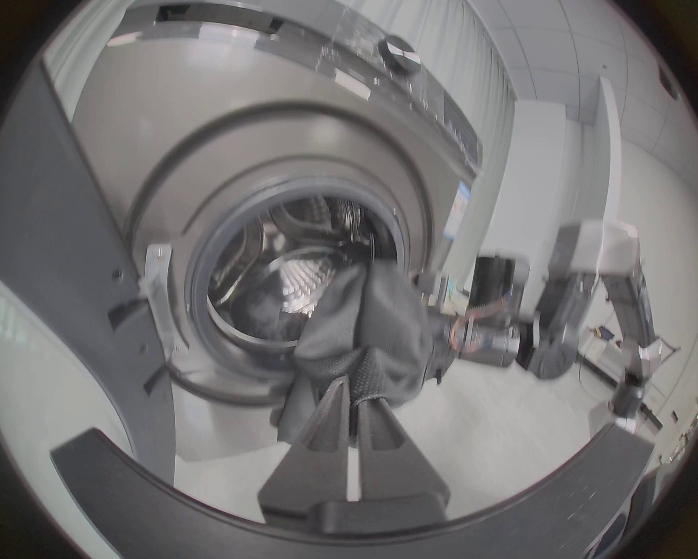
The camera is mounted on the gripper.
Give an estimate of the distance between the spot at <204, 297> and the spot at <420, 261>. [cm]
Roughly 34.0 cm.
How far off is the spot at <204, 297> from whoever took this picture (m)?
0.160 m or so.
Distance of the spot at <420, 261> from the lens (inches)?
The spot at <420, 261> sits about 13.6 in away.
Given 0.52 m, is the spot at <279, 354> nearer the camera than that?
yep
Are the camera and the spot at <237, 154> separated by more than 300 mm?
nope
